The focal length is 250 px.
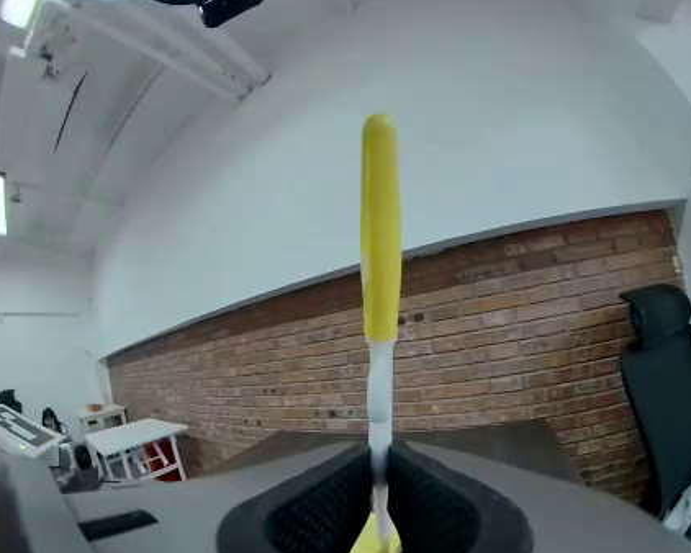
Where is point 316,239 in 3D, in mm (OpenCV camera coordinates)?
(-111, -143, 974)

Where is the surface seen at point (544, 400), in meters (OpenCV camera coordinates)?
(0.663, 0.399, 0.599)

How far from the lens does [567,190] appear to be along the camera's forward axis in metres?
0.572

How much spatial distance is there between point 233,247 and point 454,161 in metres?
1.044

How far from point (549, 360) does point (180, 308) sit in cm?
187.6

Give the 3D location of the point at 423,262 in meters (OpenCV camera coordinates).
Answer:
(0.285, -0.057, 0.893)

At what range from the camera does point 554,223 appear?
624mm

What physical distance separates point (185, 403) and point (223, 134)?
6.039 ft

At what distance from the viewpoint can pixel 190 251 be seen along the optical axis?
1.428m

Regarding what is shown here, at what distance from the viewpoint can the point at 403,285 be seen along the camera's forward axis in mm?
917

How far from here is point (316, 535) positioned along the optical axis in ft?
0.186

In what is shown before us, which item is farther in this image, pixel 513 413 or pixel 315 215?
pixel 315 215

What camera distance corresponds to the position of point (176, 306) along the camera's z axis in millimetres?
1457

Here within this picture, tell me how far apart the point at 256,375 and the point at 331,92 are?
56.78 inches

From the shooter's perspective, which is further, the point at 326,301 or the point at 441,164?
the point at 326,301

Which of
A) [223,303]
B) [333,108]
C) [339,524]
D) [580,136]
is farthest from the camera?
[223,303]

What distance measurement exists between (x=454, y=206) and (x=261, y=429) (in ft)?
4.538

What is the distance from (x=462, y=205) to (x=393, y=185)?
2.460ft

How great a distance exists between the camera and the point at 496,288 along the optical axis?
2.464ft

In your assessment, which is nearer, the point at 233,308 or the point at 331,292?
the point at 331,292

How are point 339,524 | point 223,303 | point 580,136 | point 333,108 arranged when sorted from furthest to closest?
point 223,303 > point 333,108 > point 580,136 > point 339,524

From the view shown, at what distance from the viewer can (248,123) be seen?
1.354 meters

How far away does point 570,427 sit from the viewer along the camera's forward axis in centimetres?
52.8
